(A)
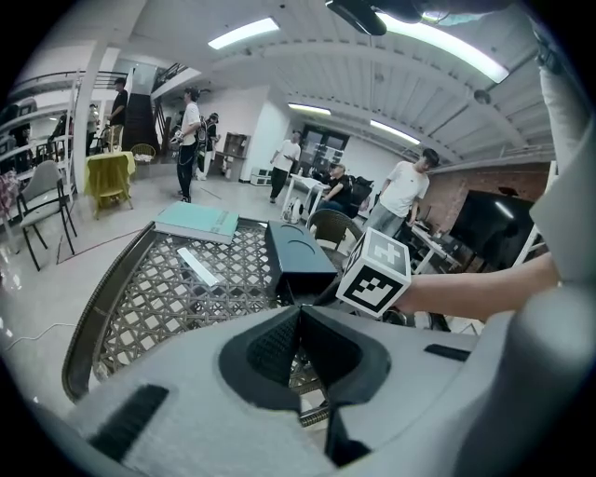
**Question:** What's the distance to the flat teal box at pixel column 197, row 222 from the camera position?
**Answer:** 14.4 inches.

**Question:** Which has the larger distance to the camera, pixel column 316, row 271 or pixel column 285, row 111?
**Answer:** Pixel column 285, row 111.

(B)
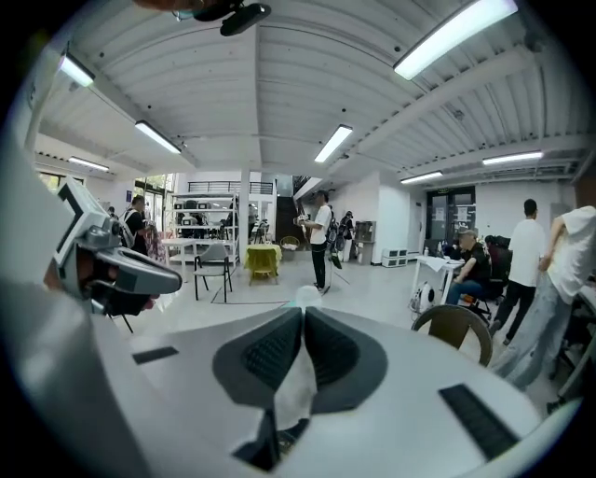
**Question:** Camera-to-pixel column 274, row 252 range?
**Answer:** 93.1 inches.

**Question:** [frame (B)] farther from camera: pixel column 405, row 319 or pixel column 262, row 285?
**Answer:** Pixel column 262, row 285.

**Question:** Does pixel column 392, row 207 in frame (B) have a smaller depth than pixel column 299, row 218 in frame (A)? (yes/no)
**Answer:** No.

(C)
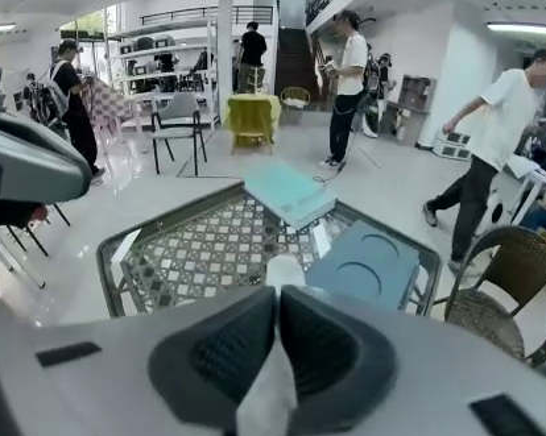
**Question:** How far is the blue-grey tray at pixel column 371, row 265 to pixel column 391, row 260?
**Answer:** 1.8 inches.

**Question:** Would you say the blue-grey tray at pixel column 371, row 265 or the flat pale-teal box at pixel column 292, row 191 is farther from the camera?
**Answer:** The flat pale-teal box.

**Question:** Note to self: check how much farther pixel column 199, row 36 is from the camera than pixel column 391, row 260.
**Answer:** 87.6 inches.

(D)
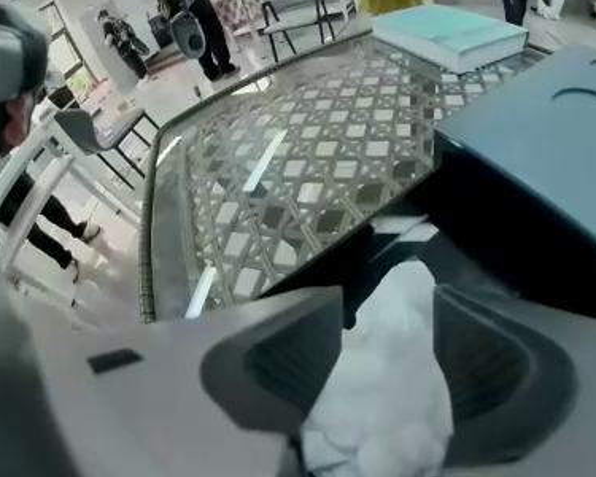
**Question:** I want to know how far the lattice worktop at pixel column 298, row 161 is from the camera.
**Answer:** 9.8 inches.

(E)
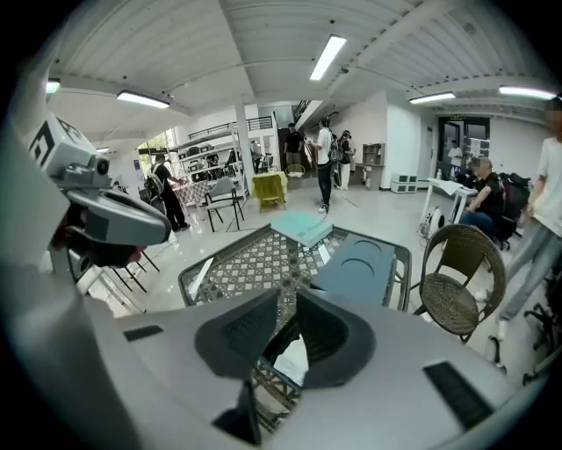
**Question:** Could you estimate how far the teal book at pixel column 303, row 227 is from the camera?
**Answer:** 21.4 inches.

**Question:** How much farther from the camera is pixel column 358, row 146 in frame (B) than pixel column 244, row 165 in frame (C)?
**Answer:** 14.9 inches.

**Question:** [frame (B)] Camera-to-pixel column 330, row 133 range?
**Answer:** 89.3 inches.

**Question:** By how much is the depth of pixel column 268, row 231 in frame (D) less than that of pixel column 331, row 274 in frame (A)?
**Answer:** 4.6 inches.

